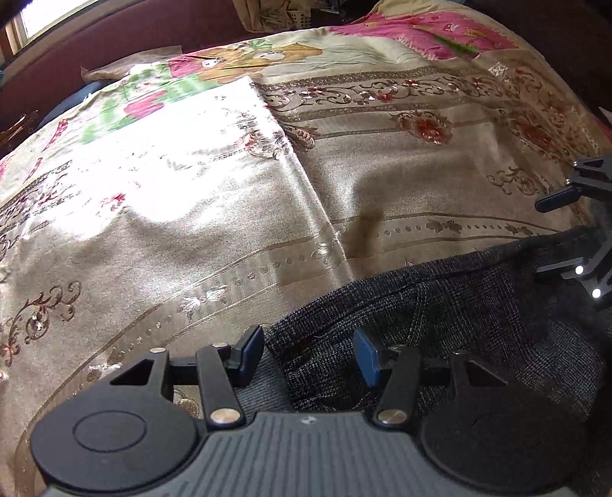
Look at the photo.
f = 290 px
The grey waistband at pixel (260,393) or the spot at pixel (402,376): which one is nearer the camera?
spot at pixel (402,376)
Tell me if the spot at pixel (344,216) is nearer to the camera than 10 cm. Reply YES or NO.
NO
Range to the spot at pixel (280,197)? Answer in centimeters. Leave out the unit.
24.5
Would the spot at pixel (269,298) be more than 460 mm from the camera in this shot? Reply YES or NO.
NO
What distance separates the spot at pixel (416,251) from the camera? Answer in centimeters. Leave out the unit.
21.8
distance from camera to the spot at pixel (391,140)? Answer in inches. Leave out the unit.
12.1
